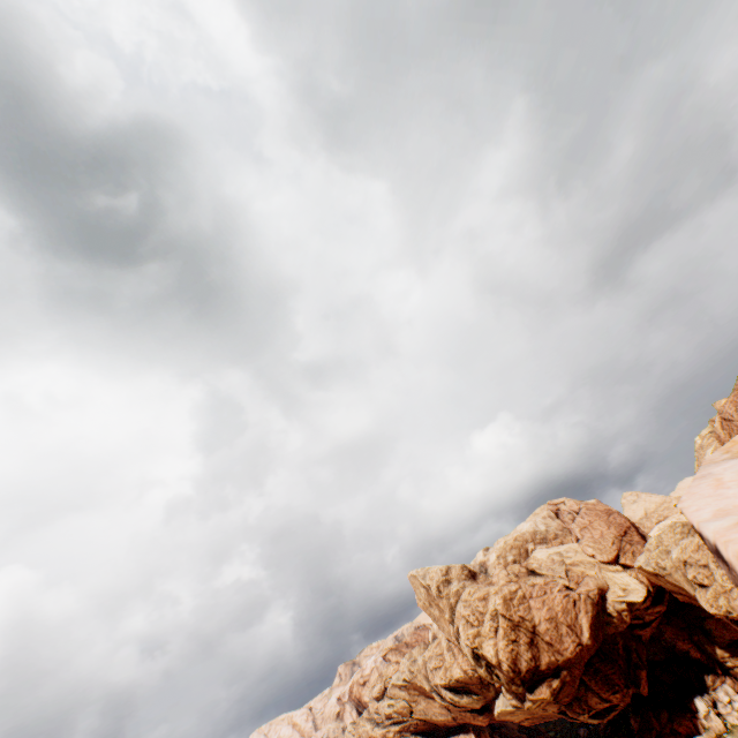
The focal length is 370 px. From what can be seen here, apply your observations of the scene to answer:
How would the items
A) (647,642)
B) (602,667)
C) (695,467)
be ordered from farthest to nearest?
(647,642)
(695,467)
(602,667)

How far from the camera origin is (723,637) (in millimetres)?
64875

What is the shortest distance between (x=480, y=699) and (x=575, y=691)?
828 inches

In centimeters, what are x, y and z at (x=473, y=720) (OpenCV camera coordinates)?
(2243, 7547, 7931)

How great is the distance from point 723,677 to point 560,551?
2990cm

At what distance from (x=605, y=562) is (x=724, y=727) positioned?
27.1m

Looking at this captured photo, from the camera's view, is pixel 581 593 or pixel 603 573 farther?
pixel 603 573

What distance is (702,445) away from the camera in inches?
2539

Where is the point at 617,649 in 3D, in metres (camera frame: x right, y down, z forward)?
(42.57, 48.11, 63.22)

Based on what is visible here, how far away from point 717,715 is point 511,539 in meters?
38.3

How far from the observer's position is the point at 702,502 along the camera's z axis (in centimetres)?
619

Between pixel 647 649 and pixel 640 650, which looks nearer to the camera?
pixel 640 650

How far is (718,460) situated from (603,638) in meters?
79.9

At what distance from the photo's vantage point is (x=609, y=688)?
60.6 metres

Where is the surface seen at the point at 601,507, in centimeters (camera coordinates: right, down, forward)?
(4809, 2876, 7638)

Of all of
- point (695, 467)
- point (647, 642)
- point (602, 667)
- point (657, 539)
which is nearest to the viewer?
point (657, 539)

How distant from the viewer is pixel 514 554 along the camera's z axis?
251 feet

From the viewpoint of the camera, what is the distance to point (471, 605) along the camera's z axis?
66.6 m

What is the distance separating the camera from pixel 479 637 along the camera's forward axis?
204 feet

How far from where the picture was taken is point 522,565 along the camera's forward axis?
243 feet

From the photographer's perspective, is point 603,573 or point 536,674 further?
point 603,573

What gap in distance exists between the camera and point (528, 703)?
195 ft

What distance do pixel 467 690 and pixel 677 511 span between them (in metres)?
57.9
